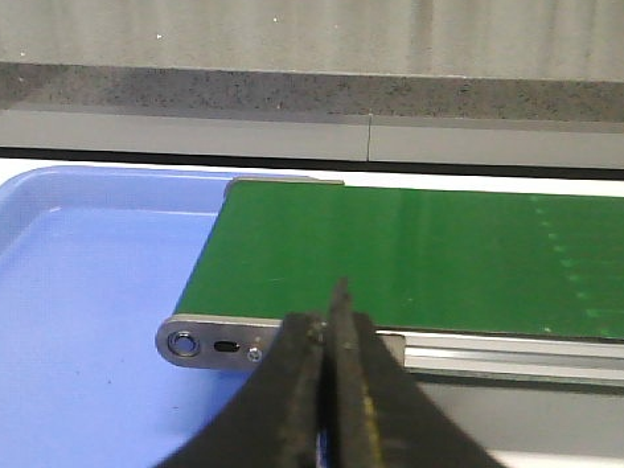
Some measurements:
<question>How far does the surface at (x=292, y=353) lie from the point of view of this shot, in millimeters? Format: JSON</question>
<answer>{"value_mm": 100}</answer>
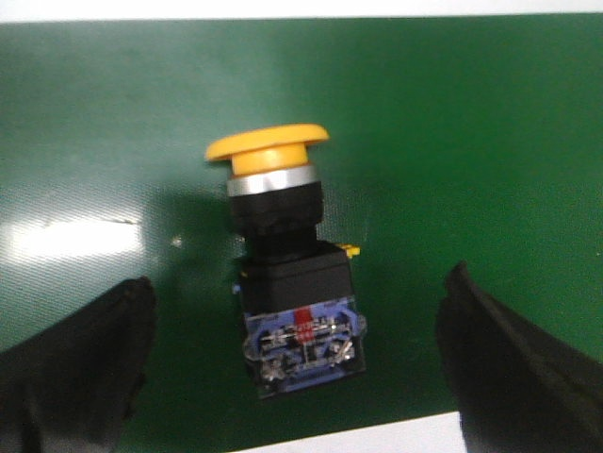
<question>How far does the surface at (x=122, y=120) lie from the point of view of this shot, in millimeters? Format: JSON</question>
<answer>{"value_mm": 158}</answer>
